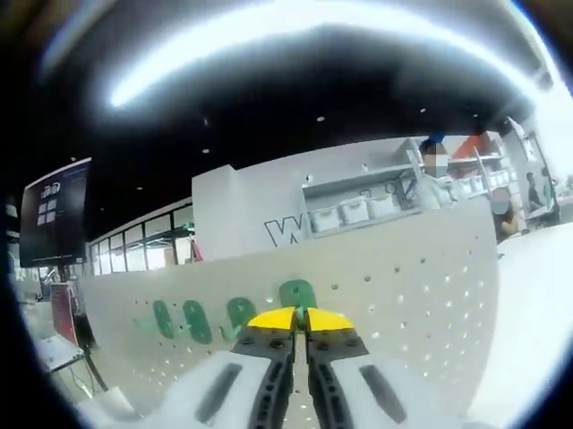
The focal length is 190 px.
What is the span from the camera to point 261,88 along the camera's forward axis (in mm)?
1573

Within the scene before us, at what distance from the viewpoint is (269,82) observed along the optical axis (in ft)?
4.991

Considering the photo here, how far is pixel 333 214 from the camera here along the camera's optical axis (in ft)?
6.563

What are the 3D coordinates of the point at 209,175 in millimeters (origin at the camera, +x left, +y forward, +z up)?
(1386, 2718, 702)

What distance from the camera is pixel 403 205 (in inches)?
98.28

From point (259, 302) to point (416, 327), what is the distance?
13.5 centimetres

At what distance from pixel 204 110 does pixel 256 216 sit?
5.363ft

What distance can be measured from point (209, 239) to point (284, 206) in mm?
1212

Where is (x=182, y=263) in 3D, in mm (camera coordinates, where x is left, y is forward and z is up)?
(2363, 3296, -890)

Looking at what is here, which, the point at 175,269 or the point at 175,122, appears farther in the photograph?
the point at 175,122

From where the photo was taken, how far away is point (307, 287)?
5.24 inches

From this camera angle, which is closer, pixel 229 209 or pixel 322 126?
pixel 322 126

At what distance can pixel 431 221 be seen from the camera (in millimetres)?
132

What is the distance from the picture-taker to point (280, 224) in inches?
105.09

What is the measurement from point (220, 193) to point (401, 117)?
299.8cm

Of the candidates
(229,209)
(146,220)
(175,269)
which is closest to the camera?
(175,269)

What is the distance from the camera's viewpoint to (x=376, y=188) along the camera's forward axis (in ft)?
8.485

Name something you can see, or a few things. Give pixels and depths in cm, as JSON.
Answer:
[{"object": "green hook", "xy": [295, 294], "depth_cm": 13.6}]
